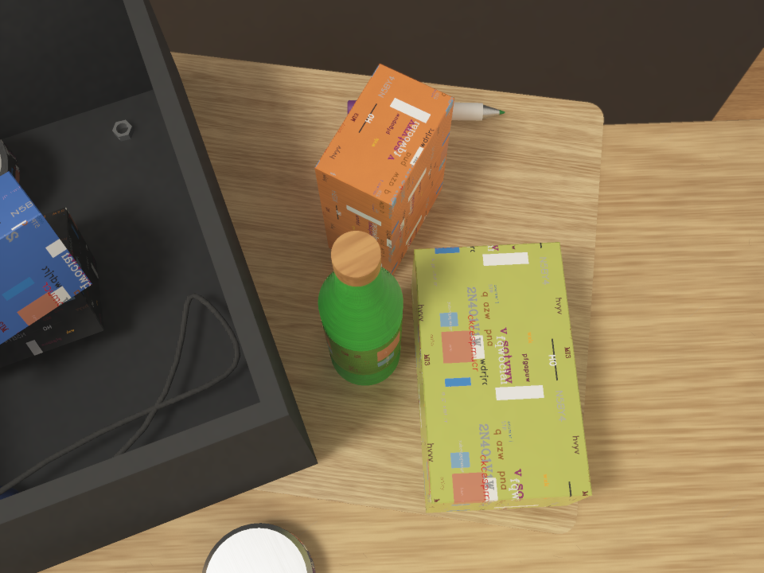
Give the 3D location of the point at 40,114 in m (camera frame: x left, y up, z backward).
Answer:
(0.314, 0.158, -0.783)

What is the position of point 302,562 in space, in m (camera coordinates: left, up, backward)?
(0.060, -0.208, -0.643)

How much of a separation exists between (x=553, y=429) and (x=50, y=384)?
41.7 centimetres

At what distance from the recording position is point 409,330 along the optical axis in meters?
0.73

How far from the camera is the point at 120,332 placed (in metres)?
0.73

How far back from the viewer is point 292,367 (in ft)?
2.38

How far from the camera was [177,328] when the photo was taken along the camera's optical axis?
0.73m

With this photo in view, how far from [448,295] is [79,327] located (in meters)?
0.29

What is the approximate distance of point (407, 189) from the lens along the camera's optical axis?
629 millimetres

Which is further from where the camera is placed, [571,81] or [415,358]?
[571,81]

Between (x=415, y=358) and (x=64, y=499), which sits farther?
(x=415, y=358)

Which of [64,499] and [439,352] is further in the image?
[439,352]

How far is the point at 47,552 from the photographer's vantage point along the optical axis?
60.8cm

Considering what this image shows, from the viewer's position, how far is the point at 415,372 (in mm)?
723

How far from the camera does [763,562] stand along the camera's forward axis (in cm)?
67.4

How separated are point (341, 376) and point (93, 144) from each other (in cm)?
32.1

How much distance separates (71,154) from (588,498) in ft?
1.81
